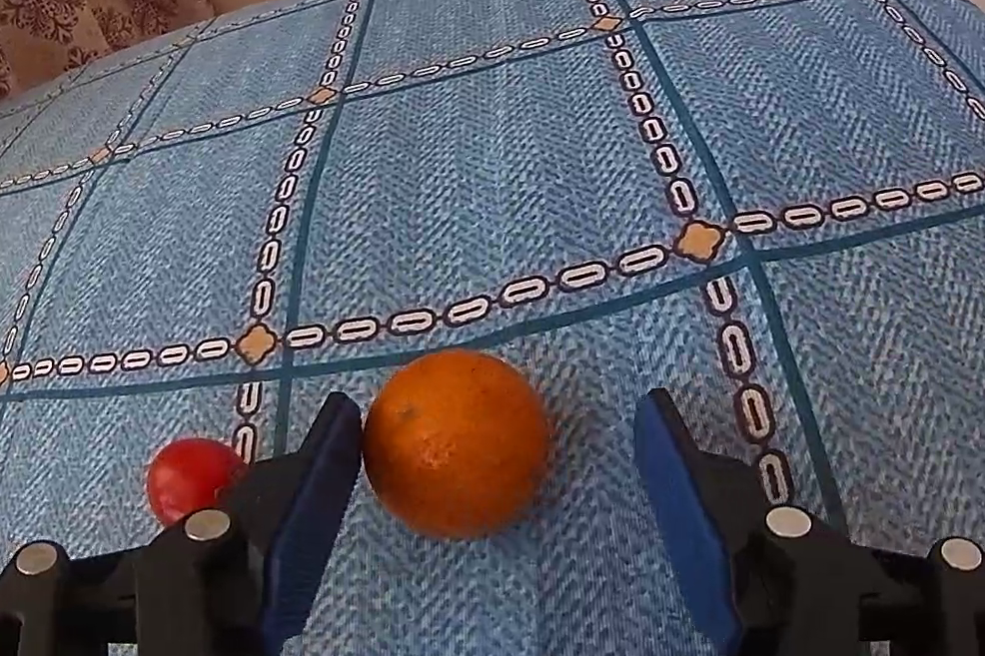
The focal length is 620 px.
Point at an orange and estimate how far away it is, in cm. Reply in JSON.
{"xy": [455, 443], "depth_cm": 10.5}
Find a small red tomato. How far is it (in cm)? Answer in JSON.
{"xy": [192, 475], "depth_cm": 11.9}
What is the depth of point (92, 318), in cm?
18.5
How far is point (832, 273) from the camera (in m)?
0.14
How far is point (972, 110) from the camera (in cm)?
16.7
